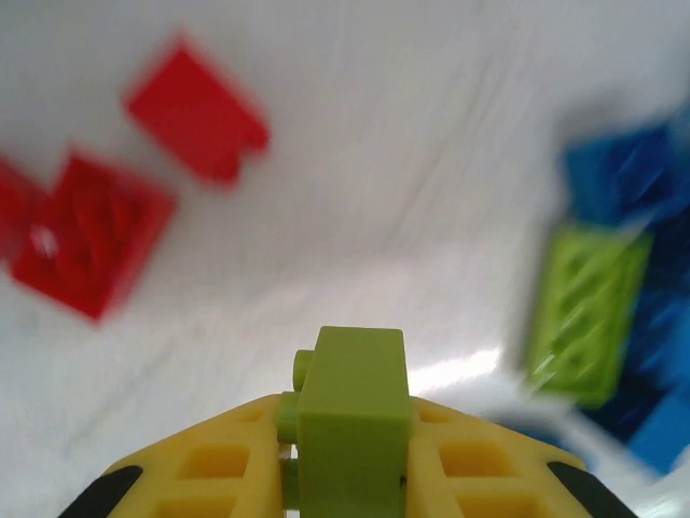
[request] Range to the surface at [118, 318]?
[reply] 160 millimetres.
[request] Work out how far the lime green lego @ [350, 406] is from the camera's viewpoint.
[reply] 73 millimetres.
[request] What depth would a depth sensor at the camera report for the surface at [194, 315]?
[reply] 162 millimetres.
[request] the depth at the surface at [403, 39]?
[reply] 154 millimetres.
